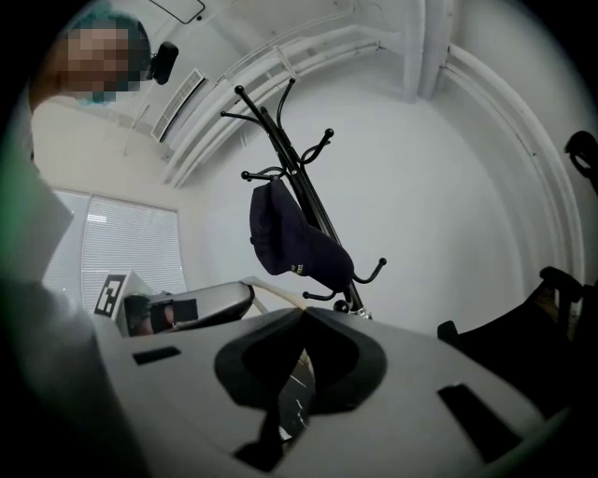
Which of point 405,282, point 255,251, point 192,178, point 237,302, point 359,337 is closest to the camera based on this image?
point 359,337

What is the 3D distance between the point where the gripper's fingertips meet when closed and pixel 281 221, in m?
0.162

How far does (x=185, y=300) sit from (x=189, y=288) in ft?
5.836

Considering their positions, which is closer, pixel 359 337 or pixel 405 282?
pixel 359 337

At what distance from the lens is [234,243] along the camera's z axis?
1360mm

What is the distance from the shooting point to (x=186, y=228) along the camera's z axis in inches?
60.88

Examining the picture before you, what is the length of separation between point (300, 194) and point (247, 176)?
135 mm

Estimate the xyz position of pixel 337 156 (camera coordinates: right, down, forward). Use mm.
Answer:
(271, -608, 968)

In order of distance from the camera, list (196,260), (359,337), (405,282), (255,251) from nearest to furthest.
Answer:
(359,337) < (255,251) < (405,282) < (196,260)

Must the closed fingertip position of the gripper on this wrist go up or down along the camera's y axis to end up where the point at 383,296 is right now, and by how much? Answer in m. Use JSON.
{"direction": "down", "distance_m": 0.328}

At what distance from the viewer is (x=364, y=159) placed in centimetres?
88.3

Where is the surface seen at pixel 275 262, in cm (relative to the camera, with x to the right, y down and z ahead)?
(-4.9, 4.8, 25.1)

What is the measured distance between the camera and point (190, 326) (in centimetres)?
8.9

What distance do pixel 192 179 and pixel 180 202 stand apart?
469mm

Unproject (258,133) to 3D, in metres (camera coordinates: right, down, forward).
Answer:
(-0.497, -1.173, 1.366)

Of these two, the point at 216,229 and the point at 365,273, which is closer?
the point at 365,273

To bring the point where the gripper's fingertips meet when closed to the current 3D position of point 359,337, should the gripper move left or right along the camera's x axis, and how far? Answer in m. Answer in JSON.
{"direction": "right", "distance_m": 0.035}

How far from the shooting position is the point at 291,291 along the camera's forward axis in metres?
1.051

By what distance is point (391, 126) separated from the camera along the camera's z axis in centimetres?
80.2

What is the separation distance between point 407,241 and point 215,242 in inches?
71.91

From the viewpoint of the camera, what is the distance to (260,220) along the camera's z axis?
26.5 centimetres

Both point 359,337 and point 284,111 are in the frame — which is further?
point 284,111

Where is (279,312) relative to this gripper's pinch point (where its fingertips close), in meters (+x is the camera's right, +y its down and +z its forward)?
(-0.009, 0.002, -0.011)

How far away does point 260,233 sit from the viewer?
10.16 inches

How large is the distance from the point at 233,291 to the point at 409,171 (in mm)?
1119

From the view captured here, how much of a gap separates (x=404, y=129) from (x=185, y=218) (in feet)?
8.297

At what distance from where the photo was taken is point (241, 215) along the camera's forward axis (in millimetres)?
1346
